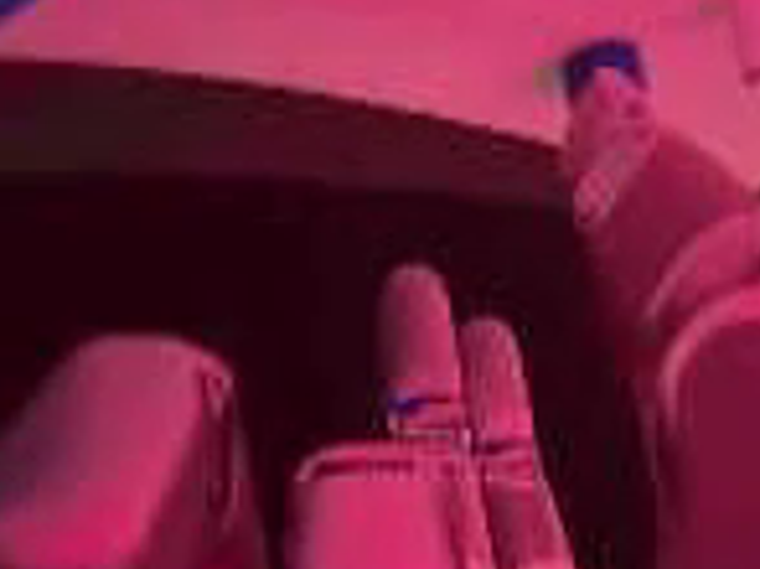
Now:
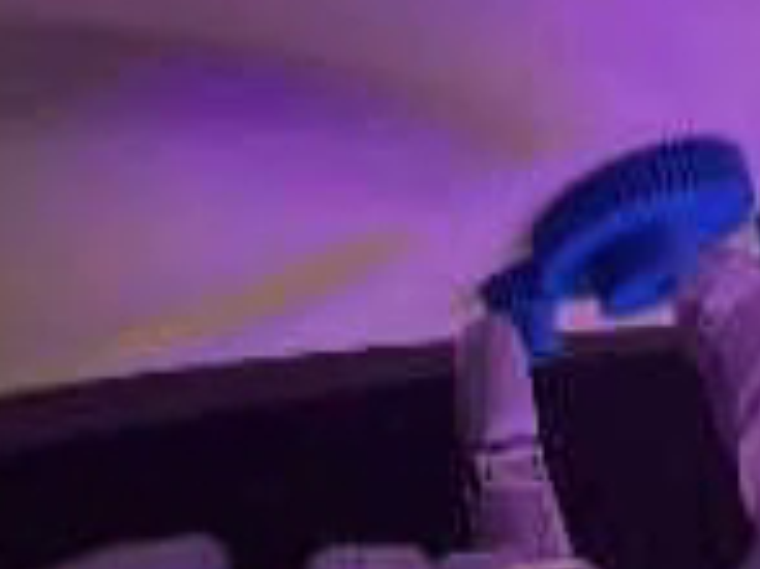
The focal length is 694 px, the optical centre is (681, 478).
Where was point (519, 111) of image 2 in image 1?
out of view
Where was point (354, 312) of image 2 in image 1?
[422, 63]
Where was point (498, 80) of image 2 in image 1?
out of view
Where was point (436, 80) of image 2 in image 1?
out of view
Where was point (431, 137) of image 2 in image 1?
out of view
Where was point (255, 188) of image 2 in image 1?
out of view
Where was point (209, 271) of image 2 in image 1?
out of view
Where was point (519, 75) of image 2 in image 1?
out of view
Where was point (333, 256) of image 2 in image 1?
out of view
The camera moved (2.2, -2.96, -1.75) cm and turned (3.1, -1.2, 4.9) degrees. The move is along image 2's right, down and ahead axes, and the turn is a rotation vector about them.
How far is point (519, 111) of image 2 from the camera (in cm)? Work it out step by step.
Match in image 1: out of view, so can't triangulate
Depth by eye ≈ 11.7 cm
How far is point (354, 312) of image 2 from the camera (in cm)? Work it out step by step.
Match in image 1: (422, 63)
Lens distortion: too large to triangulate
Depth by eye ≈ 16.7 cm
